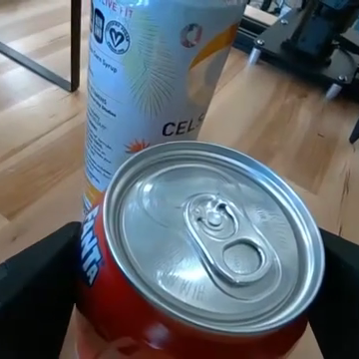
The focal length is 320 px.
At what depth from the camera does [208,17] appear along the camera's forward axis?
104mm

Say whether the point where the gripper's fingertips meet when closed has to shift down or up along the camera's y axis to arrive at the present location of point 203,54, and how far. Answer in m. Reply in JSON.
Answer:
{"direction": "up", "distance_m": 0.064}

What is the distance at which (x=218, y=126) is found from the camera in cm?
32.5

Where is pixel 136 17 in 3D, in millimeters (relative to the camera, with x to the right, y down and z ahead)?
(-14, -52, 102)

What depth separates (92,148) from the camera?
0.516 feet

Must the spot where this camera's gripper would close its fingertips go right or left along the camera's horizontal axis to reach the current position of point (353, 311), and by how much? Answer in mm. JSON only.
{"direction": "right", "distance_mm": 38}

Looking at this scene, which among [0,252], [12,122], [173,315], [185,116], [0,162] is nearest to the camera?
[173,315]

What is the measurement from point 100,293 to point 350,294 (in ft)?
0.190

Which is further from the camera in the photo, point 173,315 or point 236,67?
point 236,67

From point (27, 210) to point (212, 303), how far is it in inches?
6.87

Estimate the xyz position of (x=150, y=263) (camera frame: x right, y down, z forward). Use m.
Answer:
(-0.007, 0.020, 0.075)

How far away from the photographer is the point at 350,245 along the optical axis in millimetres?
89

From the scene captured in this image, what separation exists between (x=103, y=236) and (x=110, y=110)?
69 millimetres

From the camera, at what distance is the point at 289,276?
3.20 inches

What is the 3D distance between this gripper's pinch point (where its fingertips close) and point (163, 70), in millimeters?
59

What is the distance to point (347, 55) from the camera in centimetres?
45.6

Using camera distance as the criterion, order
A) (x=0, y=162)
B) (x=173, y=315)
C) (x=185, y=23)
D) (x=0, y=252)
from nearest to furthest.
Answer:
(x=173, y=315)
(x=185, y=23)
(x=0, y=252)
(x=0, y=162)

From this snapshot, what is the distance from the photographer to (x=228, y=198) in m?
0.092

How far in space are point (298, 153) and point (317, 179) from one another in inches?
1.41

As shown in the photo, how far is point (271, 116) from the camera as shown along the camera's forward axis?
1.187ft

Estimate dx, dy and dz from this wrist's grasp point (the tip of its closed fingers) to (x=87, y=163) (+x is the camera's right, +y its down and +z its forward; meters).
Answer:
(-0.050, -0.029, 0.058)

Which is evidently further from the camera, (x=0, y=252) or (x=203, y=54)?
(x=0, y=252)

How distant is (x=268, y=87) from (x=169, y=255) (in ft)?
1.204

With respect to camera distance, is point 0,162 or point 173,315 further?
point 0,162

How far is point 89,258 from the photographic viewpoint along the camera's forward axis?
0.082 metres

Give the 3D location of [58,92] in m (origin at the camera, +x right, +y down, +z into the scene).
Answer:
(-0.116, -0.083, 0.299)

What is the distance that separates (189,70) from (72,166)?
0.156m
